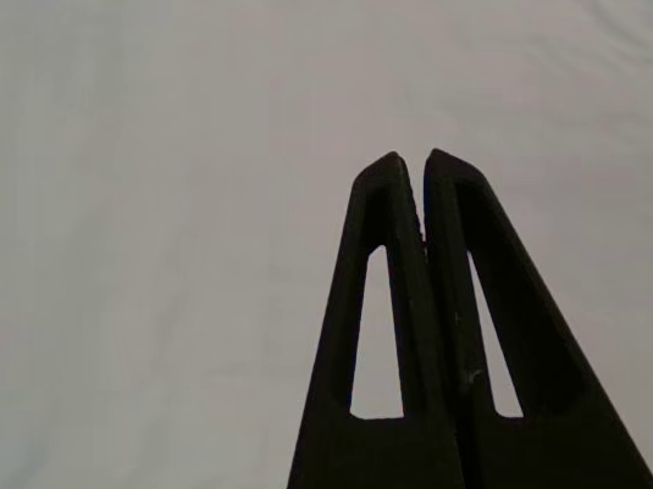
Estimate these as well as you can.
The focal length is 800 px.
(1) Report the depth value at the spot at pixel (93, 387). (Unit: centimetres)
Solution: 47.7 centimetres
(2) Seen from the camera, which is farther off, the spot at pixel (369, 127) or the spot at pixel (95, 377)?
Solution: The spot at pixel (369, 127)
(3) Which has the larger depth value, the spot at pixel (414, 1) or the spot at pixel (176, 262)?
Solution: The spot at pixel (414, 1)
